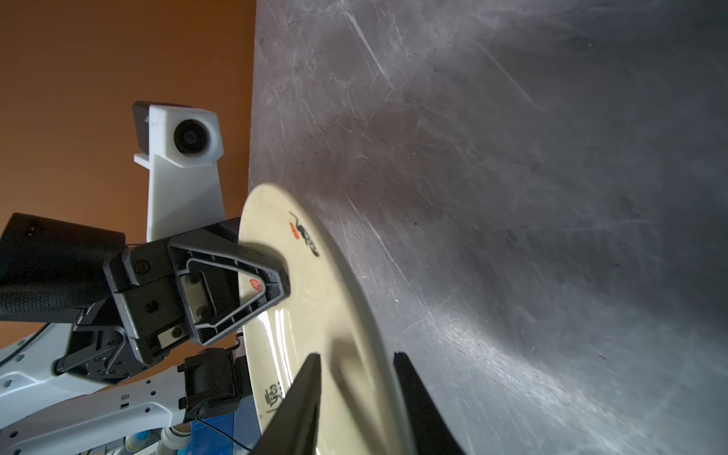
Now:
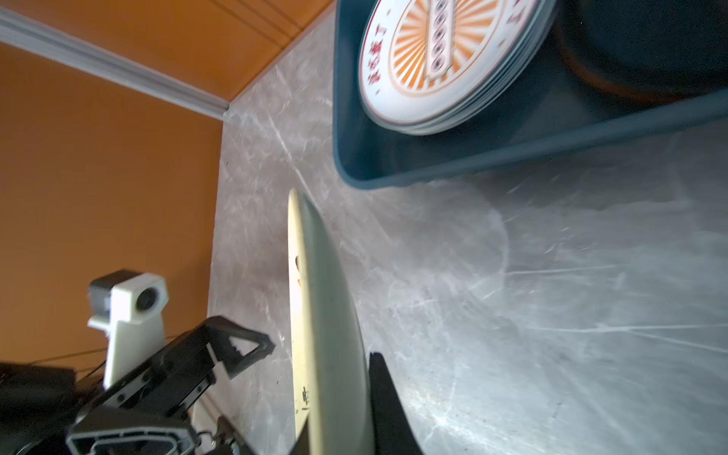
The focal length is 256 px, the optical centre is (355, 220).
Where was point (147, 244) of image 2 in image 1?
hidden
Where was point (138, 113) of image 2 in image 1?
out of view
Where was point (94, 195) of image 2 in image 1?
[116, 73]
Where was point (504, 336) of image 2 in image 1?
out of view
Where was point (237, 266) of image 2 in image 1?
[273, 170]
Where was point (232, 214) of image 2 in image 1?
[268, 106]
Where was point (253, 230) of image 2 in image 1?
[290, 122]
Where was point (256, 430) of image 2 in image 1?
hidden
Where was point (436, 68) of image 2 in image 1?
out of view
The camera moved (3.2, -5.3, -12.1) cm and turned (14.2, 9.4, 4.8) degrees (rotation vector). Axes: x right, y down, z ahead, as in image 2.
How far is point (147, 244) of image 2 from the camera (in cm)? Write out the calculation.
In image 1: hidden, so can't triangulate
Estimated depth ≈ 64.2 cm
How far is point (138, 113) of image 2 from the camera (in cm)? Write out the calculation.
In image 1: out of view, so can't triangulate
Estimated depth ≈ 65.2 cm
